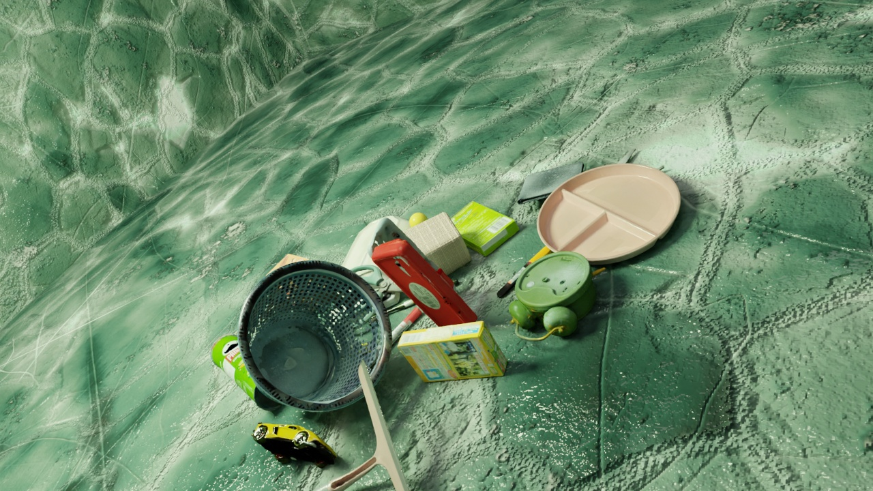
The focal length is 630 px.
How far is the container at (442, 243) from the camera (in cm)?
115.2
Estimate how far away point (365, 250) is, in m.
1.308
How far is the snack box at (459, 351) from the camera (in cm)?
91.2
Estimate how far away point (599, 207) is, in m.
1.008
